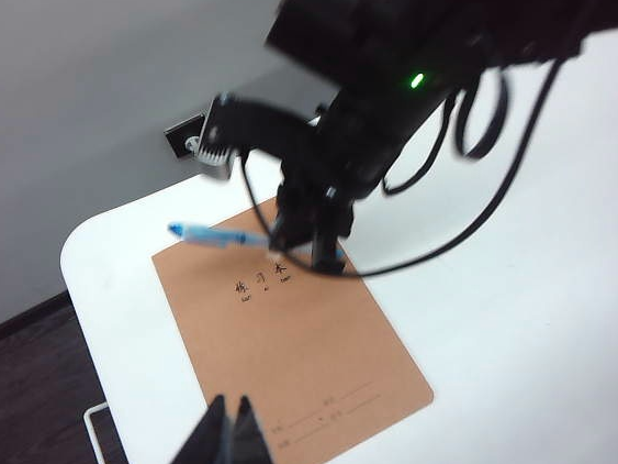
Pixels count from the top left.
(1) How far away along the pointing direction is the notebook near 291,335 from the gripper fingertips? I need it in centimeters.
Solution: Around 28.5 cm forward.
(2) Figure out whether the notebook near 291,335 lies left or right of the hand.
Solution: That's right.
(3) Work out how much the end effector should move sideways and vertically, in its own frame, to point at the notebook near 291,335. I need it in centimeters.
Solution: It's 1.9 cm right and 24.2 cm down in the gripper's frame.
